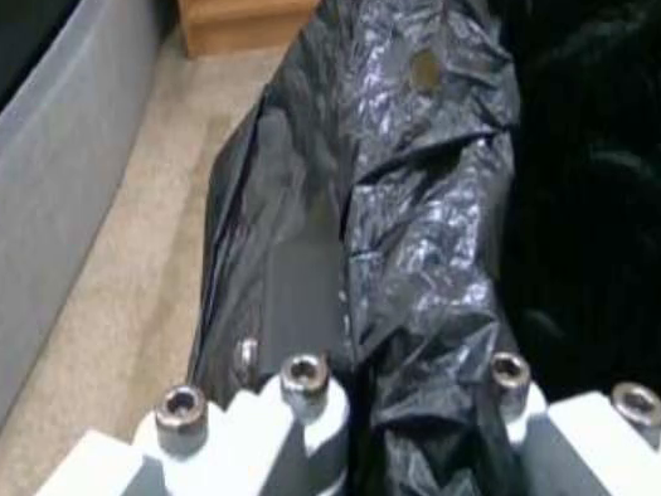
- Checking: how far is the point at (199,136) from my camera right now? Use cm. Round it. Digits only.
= 100
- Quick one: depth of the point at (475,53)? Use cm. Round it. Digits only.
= 12
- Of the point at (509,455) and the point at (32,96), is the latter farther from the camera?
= yes
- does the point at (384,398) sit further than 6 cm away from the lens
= yes
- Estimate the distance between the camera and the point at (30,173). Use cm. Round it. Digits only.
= 71
